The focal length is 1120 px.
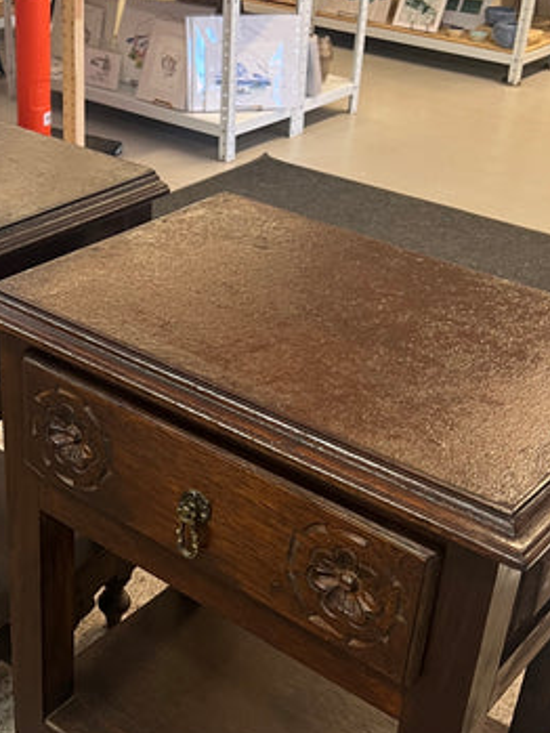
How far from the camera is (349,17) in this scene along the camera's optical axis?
507cm

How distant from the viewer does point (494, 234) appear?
3393 mm

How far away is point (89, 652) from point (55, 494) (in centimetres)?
36

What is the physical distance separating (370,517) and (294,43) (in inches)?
131

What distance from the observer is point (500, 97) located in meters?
4.78

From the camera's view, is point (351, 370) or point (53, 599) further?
point (53, 599)

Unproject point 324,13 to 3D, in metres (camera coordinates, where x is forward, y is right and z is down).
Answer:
(5.13, 0.22, -1.60)

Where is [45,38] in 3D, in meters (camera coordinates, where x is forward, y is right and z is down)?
(2.91, -0.60, -0.86)

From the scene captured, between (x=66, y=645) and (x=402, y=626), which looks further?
(x=66, y=645)

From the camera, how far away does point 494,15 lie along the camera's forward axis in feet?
16.4

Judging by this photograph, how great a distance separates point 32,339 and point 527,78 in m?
4.39

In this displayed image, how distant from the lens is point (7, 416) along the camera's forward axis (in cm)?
116

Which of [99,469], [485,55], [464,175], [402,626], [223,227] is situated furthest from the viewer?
[485,55]

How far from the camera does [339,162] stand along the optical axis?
389 cm

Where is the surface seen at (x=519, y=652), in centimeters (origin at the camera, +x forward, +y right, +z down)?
(103, 22, 26)

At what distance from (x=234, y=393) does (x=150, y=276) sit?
0.25 meters

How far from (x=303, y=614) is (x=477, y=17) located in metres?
4.56

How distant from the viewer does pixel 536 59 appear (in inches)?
203

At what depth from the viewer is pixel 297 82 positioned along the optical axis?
403cm

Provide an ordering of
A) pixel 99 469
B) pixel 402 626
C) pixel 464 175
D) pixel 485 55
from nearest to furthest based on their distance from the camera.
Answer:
pixel 402 626 → pixel 99 469 → pixel 464 175 → pixel 485 55

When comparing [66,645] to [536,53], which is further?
[536,53]

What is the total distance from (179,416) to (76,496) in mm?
200

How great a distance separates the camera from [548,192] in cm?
379
